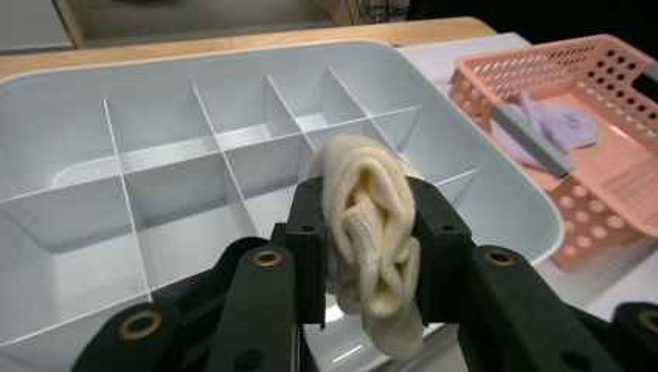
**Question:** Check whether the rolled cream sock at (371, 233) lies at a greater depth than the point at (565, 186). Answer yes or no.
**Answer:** no

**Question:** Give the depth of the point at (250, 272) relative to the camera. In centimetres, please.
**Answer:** 6.5 centimetres

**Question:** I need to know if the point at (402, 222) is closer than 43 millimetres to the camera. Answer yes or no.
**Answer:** no

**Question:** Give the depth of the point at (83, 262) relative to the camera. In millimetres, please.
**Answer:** 219 millimetres

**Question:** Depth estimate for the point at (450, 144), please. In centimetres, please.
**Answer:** 28.8 centimetres

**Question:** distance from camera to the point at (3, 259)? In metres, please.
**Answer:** 0.167 metres

